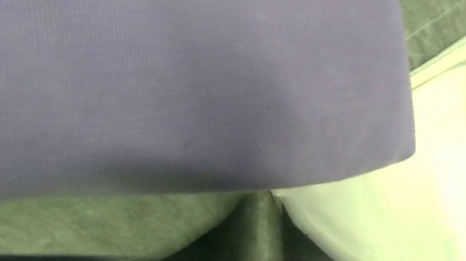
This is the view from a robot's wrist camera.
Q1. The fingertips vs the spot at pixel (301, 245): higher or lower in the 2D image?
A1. Higher

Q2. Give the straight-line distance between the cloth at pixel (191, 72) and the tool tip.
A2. Around 8.7 cm

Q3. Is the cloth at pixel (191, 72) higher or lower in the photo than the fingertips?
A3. Higher

